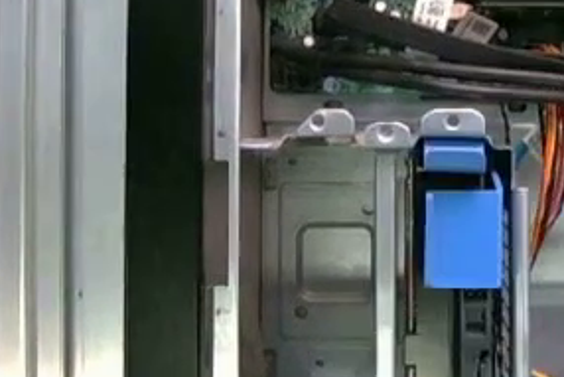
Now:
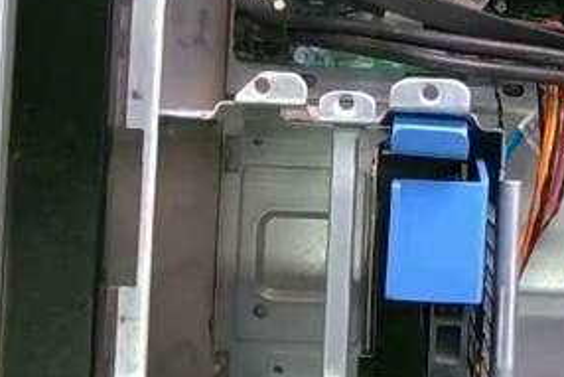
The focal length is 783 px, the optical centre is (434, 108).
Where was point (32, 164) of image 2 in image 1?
[145, 193]
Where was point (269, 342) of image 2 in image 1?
[310, 339]
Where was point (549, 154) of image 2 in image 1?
[550, 163]
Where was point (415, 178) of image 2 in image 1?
[443, 190]
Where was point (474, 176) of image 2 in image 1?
[490, 186]
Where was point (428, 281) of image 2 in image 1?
[458, 277]
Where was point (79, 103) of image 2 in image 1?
[180, 144]
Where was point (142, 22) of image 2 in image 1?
[223, 76]
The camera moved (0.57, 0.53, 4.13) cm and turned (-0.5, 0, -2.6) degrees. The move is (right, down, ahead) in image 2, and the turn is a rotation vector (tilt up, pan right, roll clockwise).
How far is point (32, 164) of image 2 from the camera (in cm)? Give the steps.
Same point in image 1: (145, 193)
Lens distortion: small
Without the rotation = (145, 193) rotated by (0.5, 0, 2.6) degrees = (142, 173)
Shift in x = 142 - 32 = 110 px
Pixels from centre = 142 - 434 = -292 px
Depth = (focal length * move right - pixels from centre * move ahead) / shift = (783 * 0.57 - (-292) * 4.13) / 110 = (446.31 - (-1205.96)) / 110 = 1652.27 / 110 = 15.0 cm
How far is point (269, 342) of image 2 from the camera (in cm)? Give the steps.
Same point in image 1: (310, 339)
Lens distortion: small
Without the rotation = (310, 339) rotated by (0.5, 0, 2.6) degrees = (300, 326)
Shift in x = 300 - 269 = 31 px
Pixels from centre = 300 - 434 = -134 px
Depth = (focal length * move right - pixels from centre * move ahead) / shift = (783 * 0.57 - (-134) * 4.13) / 31 = (446.31 - (-553.42)) / 31 = 999.73 / 31 = 32.2 cm
